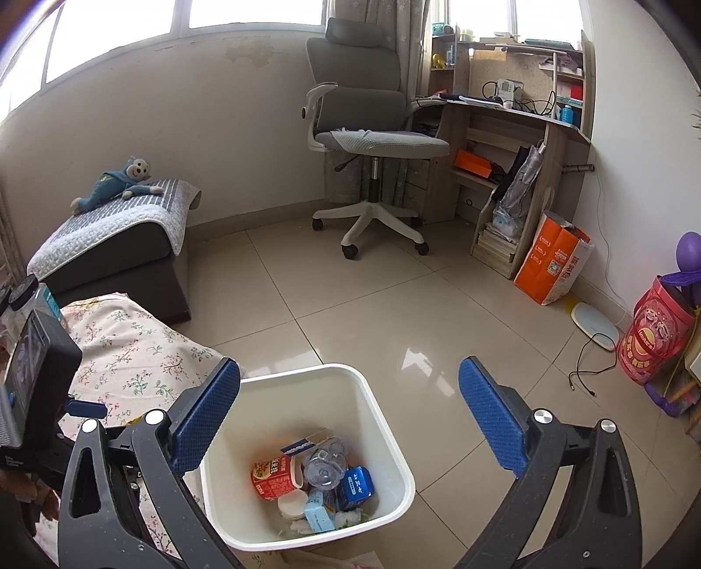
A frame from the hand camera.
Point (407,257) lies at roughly 112.0 centimetres from the camera.
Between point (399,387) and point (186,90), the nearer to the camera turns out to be point (399,387).
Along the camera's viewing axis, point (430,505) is 37.7 centimetres out.
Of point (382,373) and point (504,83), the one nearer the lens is point (382,373).
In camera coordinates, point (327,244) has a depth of 117.1 centimetres.
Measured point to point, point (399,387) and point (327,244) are 73.2 centimetres apart.
